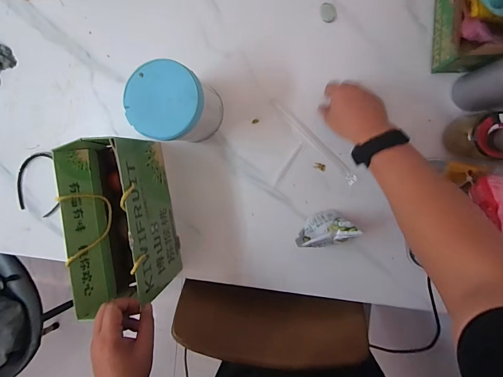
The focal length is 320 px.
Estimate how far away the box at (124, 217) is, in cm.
59.4
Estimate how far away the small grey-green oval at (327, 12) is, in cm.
62.3
